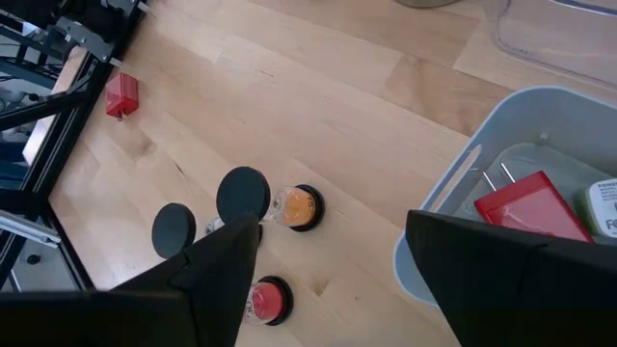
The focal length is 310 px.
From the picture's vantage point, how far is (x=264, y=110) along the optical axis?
1.193ft

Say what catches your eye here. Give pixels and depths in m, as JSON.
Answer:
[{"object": "orange-sand timer", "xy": [294, 204], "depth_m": 0.275}, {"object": "red block", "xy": [530, 206], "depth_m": 0.197}]

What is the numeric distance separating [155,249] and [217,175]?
13.5 centimetres

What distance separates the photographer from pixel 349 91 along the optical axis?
0.314 meters

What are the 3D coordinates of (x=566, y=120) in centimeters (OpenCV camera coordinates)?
(15.0, -3.1, 17.9)

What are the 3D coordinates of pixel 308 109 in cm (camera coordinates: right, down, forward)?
(0.1, -6.8, 33.3)

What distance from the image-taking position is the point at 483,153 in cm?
20.8

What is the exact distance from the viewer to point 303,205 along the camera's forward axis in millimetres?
285

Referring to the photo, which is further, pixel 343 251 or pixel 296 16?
pixel 296 16

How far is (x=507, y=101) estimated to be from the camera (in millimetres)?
171

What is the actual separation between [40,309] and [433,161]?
0.874 ft

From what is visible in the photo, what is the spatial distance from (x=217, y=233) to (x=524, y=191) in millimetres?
201

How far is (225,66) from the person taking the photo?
16.21 inches

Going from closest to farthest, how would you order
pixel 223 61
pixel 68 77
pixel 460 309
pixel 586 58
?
pixel 460 309 → pixel 586 58 → pixel 223 61 → pixel 68 77

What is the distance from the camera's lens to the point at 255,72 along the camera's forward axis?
0.382 metres

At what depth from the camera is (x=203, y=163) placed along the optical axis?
0.397m

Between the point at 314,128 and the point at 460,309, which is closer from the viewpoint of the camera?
the point at 460,309

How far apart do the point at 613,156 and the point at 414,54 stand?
166 mm
